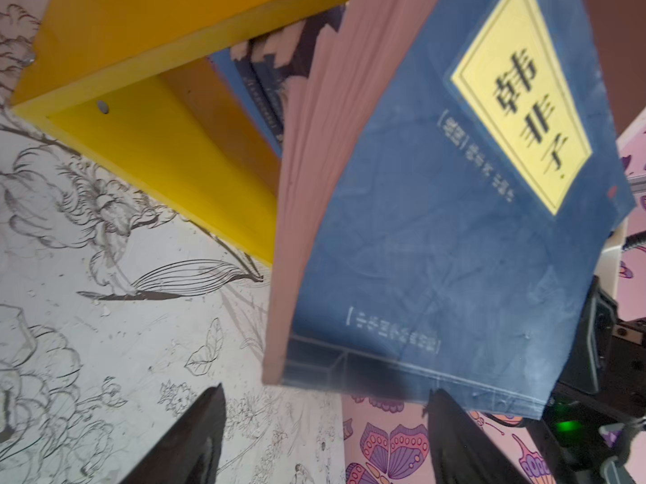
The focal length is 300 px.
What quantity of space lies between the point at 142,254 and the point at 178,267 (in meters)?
0.042

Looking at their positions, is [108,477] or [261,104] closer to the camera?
[261,104]

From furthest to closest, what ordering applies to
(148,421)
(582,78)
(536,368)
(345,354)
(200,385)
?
(200,385), (148,421), (536,368), (582,78), (345,354)

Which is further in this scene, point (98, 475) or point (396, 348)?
point (98, 475)

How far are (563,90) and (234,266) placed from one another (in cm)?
36.1

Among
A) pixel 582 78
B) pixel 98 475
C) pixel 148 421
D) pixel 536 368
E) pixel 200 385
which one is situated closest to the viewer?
pixel 582 78

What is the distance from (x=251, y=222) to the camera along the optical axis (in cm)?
43.4

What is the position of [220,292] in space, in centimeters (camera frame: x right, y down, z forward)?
(-12.1, 5.5, 35.8)

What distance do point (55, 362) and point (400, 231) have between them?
222 millimetres

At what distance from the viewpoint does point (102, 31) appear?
0.581 feet

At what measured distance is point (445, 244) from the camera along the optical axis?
10.4 cm

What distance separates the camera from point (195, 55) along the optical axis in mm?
157

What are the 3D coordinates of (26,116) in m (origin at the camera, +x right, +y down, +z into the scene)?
(-0.183, -0.073, 0.187)

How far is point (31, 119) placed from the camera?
189 mm

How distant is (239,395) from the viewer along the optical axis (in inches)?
14.47

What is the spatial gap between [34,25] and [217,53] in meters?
0.152

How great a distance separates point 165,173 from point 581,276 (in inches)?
12.71

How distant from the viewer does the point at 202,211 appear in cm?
33.2

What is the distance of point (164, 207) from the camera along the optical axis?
0.293 m

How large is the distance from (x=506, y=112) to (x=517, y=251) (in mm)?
57

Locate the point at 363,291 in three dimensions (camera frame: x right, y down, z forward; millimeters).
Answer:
(12, 13, 89)

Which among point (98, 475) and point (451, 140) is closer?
point (451, 140)

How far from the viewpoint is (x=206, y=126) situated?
36.2 centimetres
